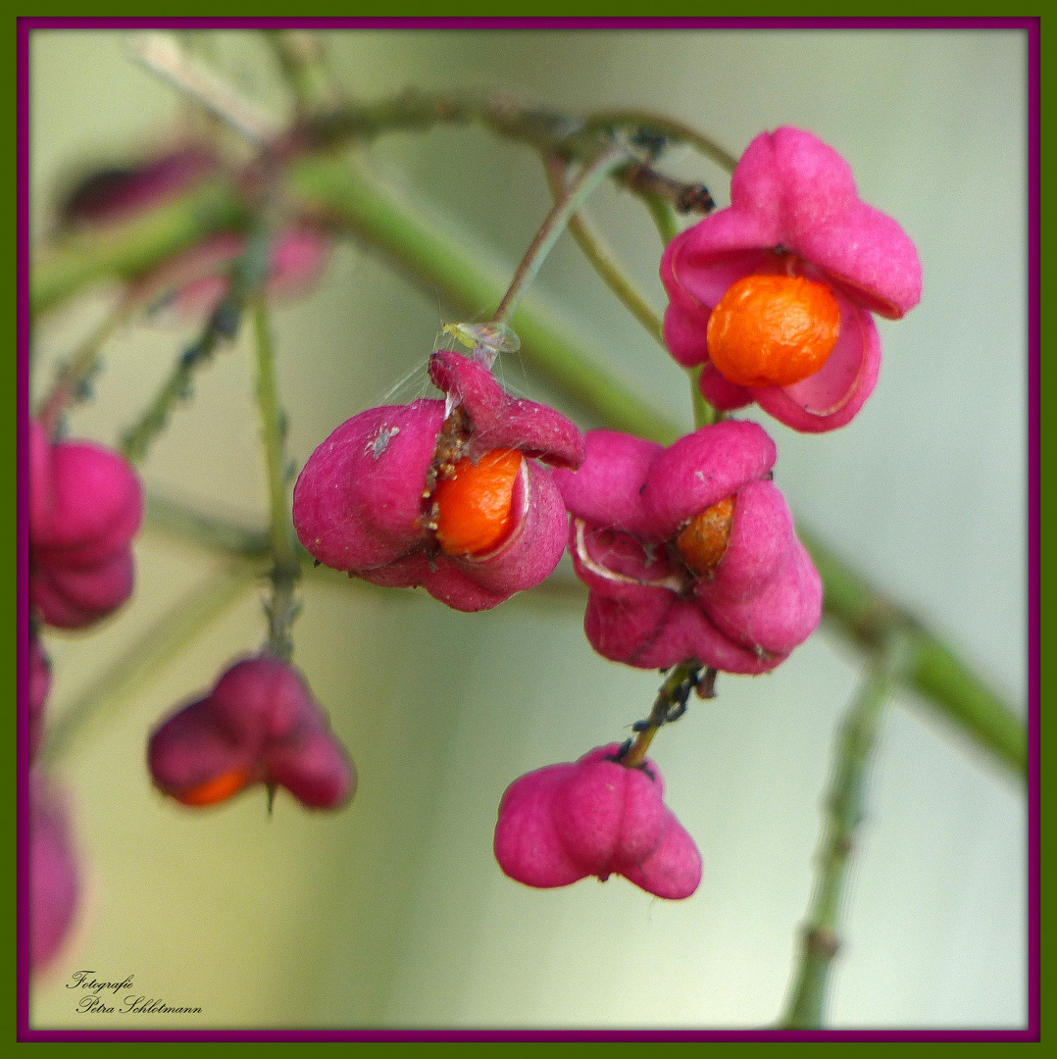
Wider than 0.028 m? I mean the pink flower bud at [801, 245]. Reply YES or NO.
NO.
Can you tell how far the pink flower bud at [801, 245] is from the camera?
Approximately 0.08 m.
